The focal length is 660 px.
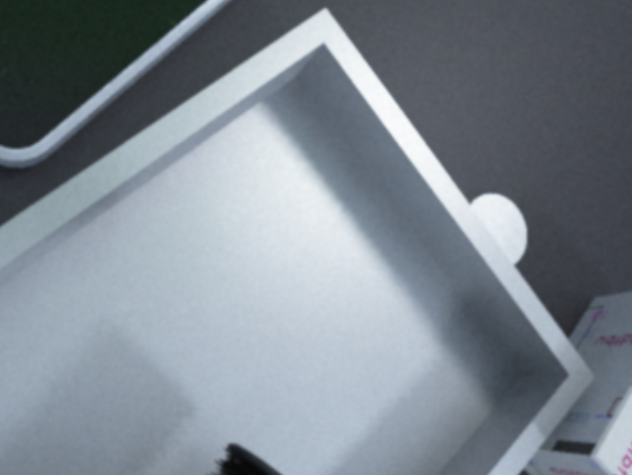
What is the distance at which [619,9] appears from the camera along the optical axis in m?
0.250

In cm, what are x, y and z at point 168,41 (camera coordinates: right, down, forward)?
(-3.7, -4.8, 17.0)

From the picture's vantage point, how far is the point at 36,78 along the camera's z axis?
0.154 metres

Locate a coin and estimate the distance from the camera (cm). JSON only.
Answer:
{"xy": [502, 224], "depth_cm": 20.6}

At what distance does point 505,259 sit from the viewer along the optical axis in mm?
178

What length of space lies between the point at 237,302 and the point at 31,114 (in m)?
0.064

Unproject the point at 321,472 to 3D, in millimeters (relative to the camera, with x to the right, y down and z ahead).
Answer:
(1, 61, 165)

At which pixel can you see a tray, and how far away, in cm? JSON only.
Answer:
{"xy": [160, 358], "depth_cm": 15.6}

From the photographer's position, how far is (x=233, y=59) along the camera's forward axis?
18.4cm

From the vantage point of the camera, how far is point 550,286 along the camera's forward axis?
211 millimetres

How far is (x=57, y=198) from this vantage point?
0.447 feet

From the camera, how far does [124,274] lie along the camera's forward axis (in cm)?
15.7

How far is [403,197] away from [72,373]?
9.7 cm

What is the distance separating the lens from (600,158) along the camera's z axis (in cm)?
23.1
